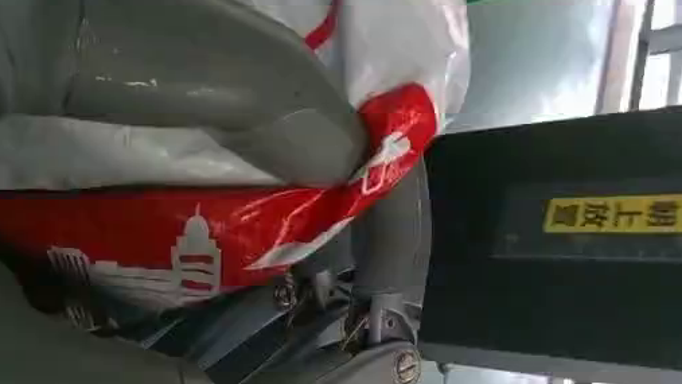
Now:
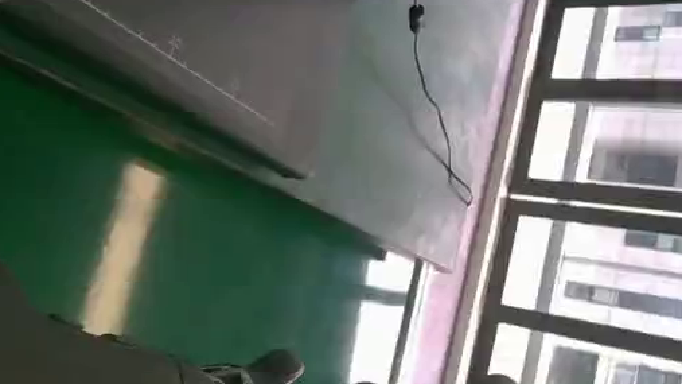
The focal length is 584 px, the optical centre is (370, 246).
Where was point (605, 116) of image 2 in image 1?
hidden
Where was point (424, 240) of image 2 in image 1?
out of view
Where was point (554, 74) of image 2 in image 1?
hidden
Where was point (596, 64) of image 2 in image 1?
hidden
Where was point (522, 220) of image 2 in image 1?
out of view
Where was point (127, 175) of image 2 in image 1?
out of view
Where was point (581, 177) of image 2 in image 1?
out of view
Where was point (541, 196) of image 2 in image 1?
out of view
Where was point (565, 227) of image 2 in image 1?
out of view
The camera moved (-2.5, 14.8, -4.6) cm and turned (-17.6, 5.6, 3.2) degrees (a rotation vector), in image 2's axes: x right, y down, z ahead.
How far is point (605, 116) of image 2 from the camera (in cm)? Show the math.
Match in image 1: hidden, so can't triangulate
Depth by eye ≈ 276.3 cm
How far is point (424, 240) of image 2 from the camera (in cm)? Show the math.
Match in image 1: out of view, so can't triangulate
Depth by eye ≈ 70.8 cm
